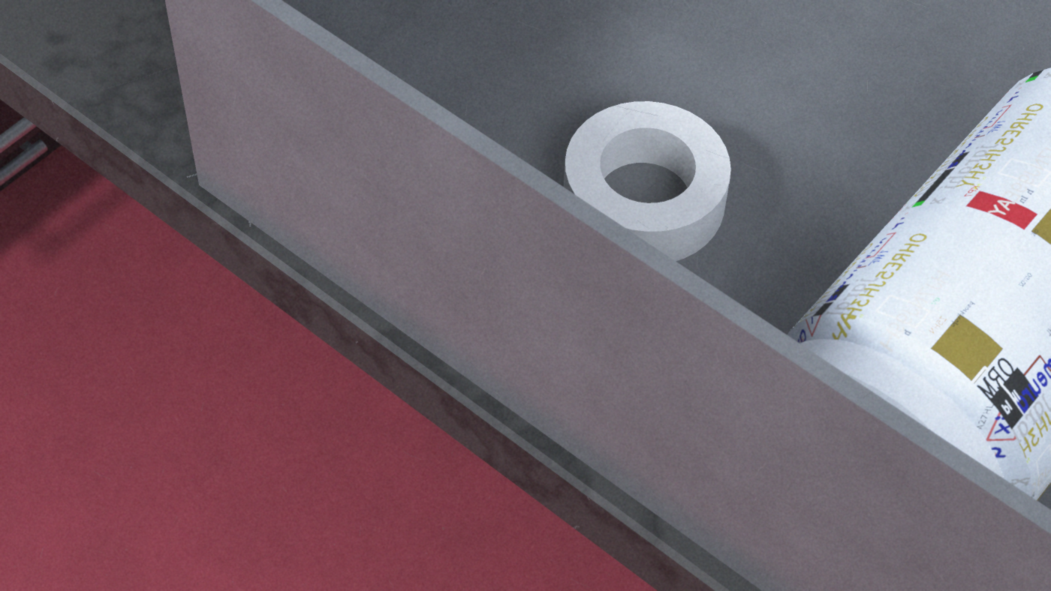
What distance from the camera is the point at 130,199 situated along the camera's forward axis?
5.691ft

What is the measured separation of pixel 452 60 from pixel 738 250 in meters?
0.128

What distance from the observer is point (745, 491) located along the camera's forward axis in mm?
571

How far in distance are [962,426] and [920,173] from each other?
6.61 inches

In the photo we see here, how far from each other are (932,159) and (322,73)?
0.768ft

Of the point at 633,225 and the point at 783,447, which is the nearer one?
the point at 783,447

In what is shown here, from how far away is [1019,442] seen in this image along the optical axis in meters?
0.552

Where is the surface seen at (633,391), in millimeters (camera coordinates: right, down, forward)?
(31, 27, 576)

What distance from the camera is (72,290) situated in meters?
1.680

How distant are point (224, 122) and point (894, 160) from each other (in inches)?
9.09

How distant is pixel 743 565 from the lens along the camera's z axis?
0.603 m

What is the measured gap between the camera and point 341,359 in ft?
5.402

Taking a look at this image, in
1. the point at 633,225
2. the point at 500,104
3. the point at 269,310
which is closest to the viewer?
the point at 633,225

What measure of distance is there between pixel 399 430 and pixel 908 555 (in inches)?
43.10

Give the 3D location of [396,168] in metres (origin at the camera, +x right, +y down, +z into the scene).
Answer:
(-0.038, -0.037, 0.584)

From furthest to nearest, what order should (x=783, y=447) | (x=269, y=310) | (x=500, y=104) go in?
(x=269, y=310)
(x=500, y=104)
(x=783, y=447)

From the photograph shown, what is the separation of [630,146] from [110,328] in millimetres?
1047

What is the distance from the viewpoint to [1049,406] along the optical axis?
22.00 inches

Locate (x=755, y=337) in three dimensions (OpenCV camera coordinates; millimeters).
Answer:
(59, 11, 514)

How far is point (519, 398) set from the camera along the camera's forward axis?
2.067ft

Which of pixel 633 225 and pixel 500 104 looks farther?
pixel 500 104

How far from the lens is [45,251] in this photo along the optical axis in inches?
67.00
